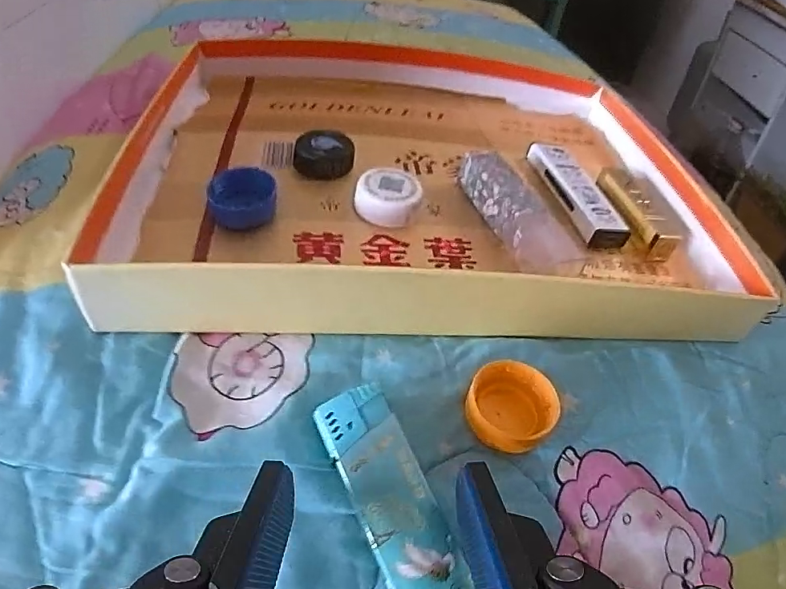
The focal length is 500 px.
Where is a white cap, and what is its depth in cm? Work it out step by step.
Pixel: (389, 193)
Opposite edges: (356, 186), (417, 207)
Apparent size = sqrt((417 - 356)^2 + (207 - 186)^2) = 65 px
Actual size: about 2.8 cm
Distance from the camera = focal length * actual size / apparent size = 500 * 2.8 / 65 = 21.5 cm
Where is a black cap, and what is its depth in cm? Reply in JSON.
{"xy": [322, 153], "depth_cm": 21.9}
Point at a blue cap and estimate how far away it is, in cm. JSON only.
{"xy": [242, 193], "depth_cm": 19.8}
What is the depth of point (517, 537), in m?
0.09
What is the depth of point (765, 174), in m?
1.05
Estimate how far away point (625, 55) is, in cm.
187.0
